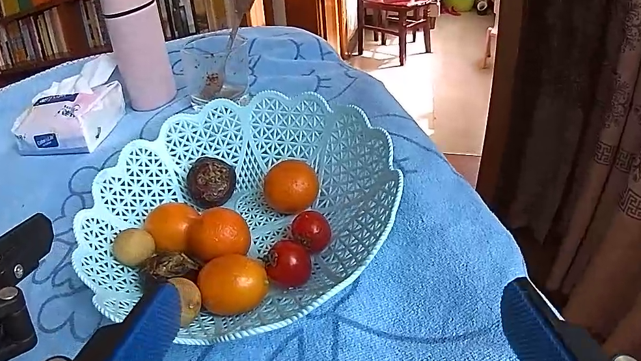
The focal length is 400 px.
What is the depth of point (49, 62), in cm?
143.1
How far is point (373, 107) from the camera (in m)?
0.372
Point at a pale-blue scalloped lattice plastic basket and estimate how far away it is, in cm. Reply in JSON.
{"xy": [347, 151], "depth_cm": 29.0}
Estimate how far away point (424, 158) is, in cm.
29.7
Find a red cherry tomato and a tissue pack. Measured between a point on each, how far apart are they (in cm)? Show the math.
Red cherry tomato: at (310, 227), depth: about 24.5 cm
Tissue pack: at (61, 122), depth: about 35.3 cm
Difference in the image plane: about 29.2 cm
Depth difference = 35.3 - 24.5 = 10.8 cm
Distance = sqrt(difference in the image plane^2 + depth difference^2) = sqrt(29.2^2 + 10.8^2) = 31.1 cm
